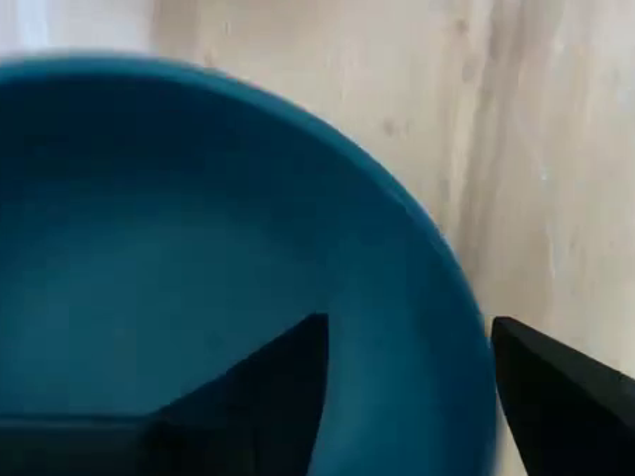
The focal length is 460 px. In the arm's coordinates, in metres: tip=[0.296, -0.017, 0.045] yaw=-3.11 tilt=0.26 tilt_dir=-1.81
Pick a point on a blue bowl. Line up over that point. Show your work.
Blue bowl: at (122, 253)
Where the gripper would land: (400, 324)
Offset right in the picture ~ -0.076 m
Offset up in the picture ~ 0.018 m
Picture right, in the arm's axes = (cos(yaw), sin(yaw)) = (cos(-3.11), sin(-3.11)) = (-1.000, -0.032)
Picture up, in the arm's axes = (-sin(yaw), cos(yaw)) = (0.032, -1.000)
Move = offset right * picture right + offset up * picture up = -0.076 * (-1.000, -0.032) + 0.018 * (0.032, -1.000) = (0.077, -0.016) m
Target = tip + move = (0.296, -0.017) + (0.077, -0.016) = (0.373, -0.033) m
Length of the move = sqrt(0.077**2 + (-0.016)**2) = 0.079 m
Already lined up (within 0.02 m)? 0.079 >= 0.02, so no
